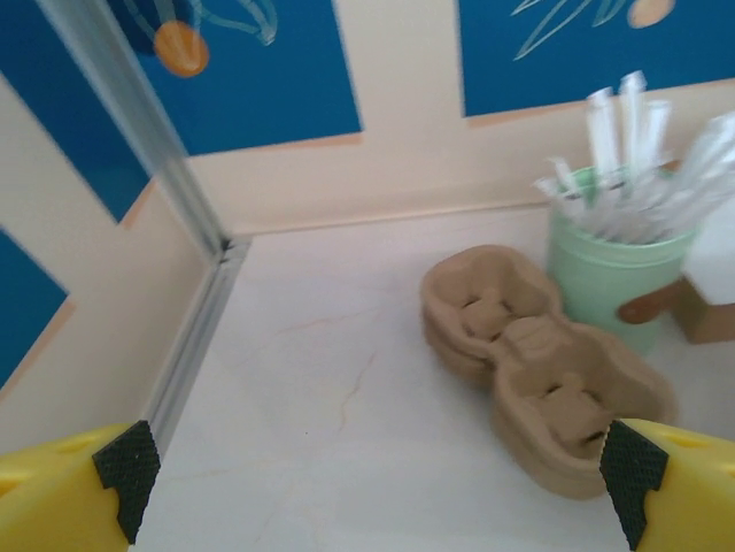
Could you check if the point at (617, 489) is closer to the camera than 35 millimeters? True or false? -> False
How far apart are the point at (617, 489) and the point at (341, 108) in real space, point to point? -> Approximately 531 millimeters
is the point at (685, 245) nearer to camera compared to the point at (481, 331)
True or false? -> True
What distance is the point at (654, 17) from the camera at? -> Approximately 452 millimeters
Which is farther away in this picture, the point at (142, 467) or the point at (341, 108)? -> The point at (341, 108)
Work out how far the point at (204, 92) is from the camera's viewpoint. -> Approximately 552 millimeters
